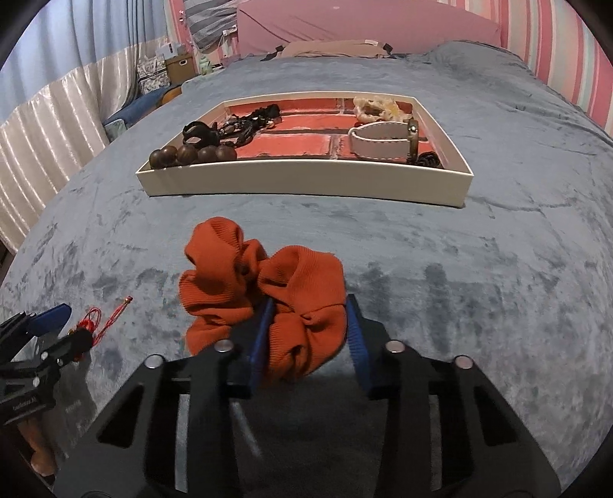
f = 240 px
Compared with the point at 298,140, is the point at 362,253 farther from the camera?
a. Yes
b. No
Answer:
b
Compared with the point at 462,136, is the point at 238,436 farther from the camera?
a. No
b. Yes
Answer:
a
Compared with the point at 122,171, is the point at 431,238 farther from the camera?
a. Yes
b. No
Answer:
b
What's the spatial distance between the point at 462,136 and the point at 298,140?
a. 24.7 centimetres
b. 36.7 centimetres
Answer:
a
Tell me how far it is between the point at 431,238 and the point at 122,171.
a. 43.9 centimetres
b. 79.5 centimetres
c. 144.1 centimetres
Answer:
a
Camera distance of the point at 442,166?
a. 9.8 centimetres
b. 21.1 centimetres
Answer:
b
What's the 3D distance the point at 362,253 to the point at 442,166?
a. 15.2 centimetres
b. 25.1 centimetres
Answer:
a
